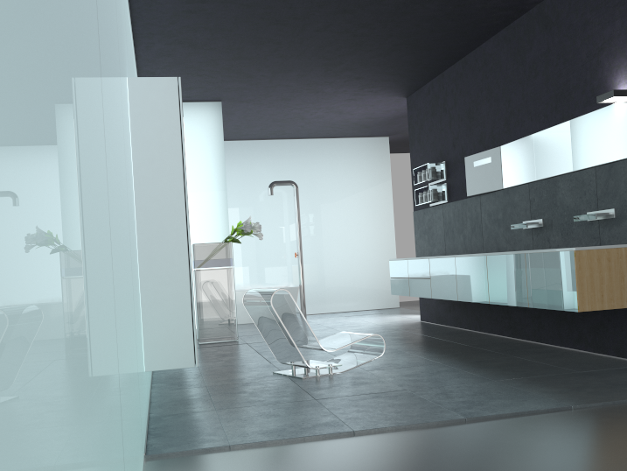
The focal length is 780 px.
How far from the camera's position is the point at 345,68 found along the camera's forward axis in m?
10.9

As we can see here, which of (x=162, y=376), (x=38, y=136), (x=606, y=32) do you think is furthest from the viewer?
(x=162, y=376)

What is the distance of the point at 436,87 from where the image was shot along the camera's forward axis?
1173 cm

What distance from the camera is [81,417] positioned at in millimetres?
1496

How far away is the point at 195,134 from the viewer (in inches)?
490

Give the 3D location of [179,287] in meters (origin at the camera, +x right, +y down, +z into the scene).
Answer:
(-1.01, 0.40, 5.92)

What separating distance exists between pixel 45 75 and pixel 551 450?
3680mm

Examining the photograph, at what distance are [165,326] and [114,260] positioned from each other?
3.06 metres

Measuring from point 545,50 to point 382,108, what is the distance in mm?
5628

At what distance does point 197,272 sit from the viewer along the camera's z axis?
38.0 feet

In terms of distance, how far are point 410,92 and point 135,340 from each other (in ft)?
29.9

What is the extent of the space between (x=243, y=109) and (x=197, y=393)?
7375 millimetres

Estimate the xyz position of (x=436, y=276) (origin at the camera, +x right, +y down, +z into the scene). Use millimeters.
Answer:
(1602, 528, 10000)

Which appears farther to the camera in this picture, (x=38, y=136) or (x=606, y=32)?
(x=606, y=32)

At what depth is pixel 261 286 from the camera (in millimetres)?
15293

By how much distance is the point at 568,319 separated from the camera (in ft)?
26.9

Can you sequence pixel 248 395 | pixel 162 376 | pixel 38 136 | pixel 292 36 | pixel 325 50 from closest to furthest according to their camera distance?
pixel 38 136
pixel 248 395
pixel 162 376
pixel 292 36
pixel 325 50

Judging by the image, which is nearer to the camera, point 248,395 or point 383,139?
point 248,395

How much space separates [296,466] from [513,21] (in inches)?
261

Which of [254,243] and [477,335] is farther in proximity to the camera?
[254,243]

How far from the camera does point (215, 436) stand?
5075mm

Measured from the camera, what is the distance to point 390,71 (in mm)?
11215

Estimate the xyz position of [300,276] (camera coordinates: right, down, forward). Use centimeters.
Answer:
(-26, 83, 1580)
